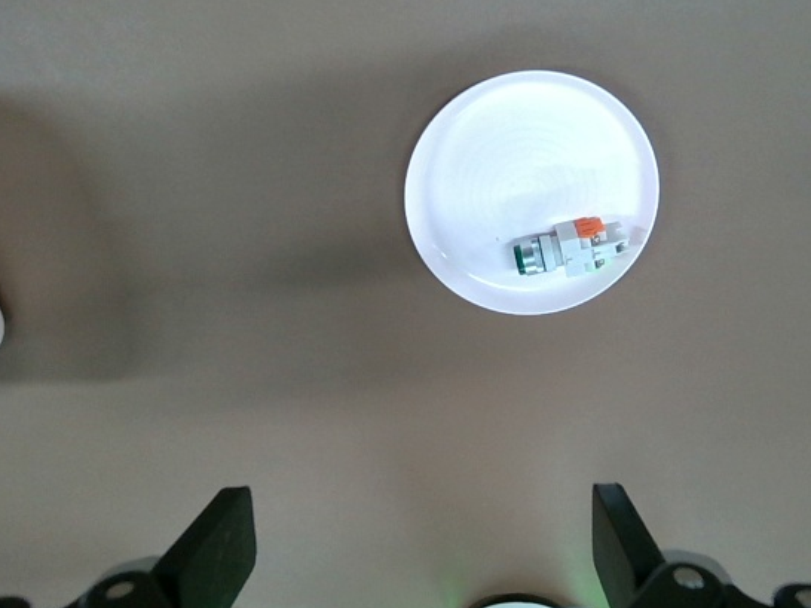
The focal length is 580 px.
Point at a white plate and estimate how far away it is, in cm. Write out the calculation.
Position in the image: (528, 152)
Opposite edges: (406, 193), (658, 193)
Size in the image = 658 - 406 = 252 px
Physical size ~ 18.4 cm
Distance = focal length * physical size / size in the image = 580 * 18.4 / 252 = 42.3 cm
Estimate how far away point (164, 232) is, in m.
0.460
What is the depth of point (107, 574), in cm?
64.8
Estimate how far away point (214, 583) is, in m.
0.124
